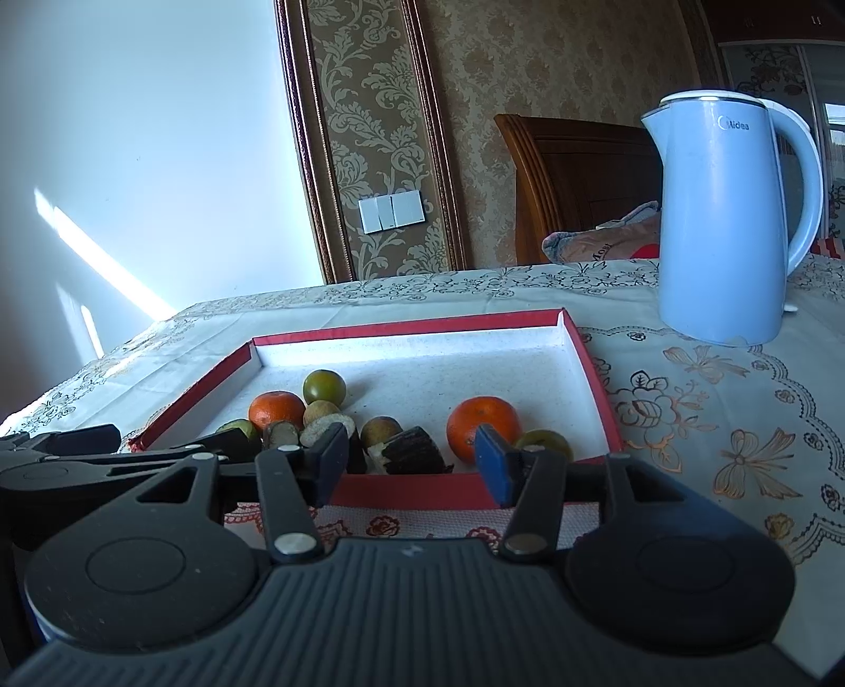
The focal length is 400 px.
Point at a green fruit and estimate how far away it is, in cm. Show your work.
Position in the image: (324, 384)
Edge pixels: (303, 385), (346, 390)
Apparent size = sqrt((346 - 303)**2 + (390 - 385)**2) = 43 px
True size ~ 3.4 cm
Distance from the camera = focal length * true size / apparent size = 400 * 3.4 / 43 = 31.6 cm
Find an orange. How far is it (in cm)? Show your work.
Position in the image: (476, 411)
Edge pixels: (448, 443), (513, 408)
Apparent size = sqrt((513 - 448)**2 + (443 - 408)**2) = 74 px
True size ~ 4.2 cm
Distance from the camera = focal length * true size / apparent size = 400 * 4.2 / 74 = 22.7 cm
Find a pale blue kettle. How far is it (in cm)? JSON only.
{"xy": [729, 256], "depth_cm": 25.7}
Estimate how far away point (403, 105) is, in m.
0.944
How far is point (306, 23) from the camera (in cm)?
76.2
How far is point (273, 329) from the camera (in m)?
0.536
